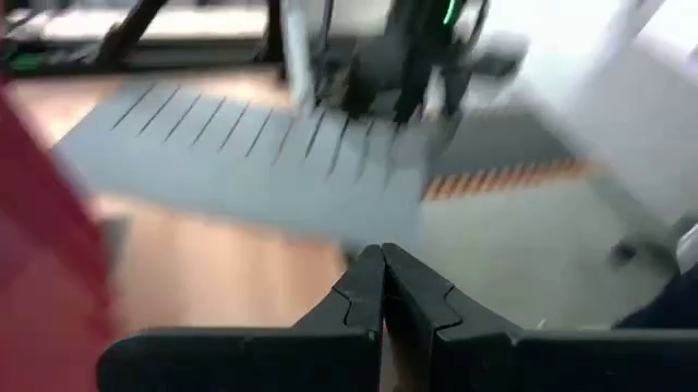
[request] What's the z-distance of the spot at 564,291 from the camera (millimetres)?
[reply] 1111 mm.
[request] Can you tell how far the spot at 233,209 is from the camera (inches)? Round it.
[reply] 13 in.
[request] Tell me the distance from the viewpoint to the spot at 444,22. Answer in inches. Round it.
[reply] 12 in.
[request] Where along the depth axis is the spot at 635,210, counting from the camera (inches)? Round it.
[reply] 53 in.
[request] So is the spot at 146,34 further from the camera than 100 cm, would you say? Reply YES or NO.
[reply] NO.
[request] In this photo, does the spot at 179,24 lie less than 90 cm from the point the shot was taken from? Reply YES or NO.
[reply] YES.
